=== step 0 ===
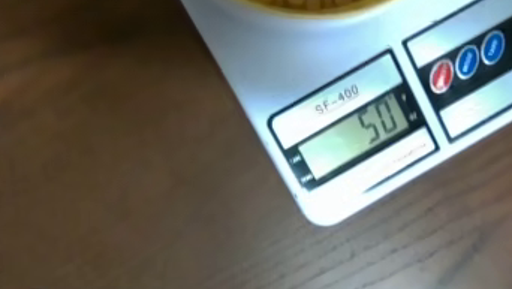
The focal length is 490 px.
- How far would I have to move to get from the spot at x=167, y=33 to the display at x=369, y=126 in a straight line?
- That's roughly 10.9 centimetres.
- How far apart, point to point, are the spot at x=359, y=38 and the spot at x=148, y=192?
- 12.7 centimetres or so.
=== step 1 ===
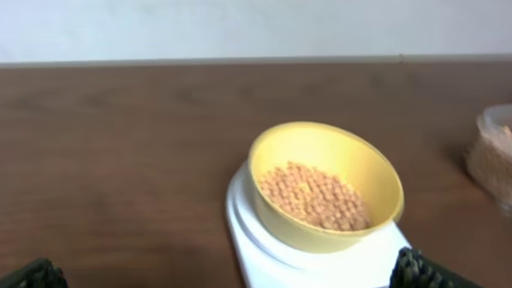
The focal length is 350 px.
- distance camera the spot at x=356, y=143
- Maybe 31.5 centimetres.
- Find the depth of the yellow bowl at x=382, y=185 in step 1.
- About 29.9 centimetres.
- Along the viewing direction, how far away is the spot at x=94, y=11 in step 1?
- Estimated at 46.6 centimetres.
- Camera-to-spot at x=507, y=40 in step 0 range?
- Its depth is about 22.5 centimetres.
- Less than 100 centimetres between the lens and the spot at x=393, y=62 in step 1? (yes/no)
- yes
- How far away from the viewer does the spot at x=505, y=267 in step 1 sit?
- Maybe 35.0 centimetres.
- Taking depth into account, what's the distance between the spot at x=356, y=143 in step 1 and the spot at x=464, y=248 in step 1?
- It's about 16.4 centimetres.
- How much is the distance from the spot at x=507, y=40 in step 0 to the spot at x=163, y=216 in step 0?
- They're about 18.9 centimetres apart.
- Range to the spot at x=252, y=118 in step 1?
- It's 46.5 centimetres away.
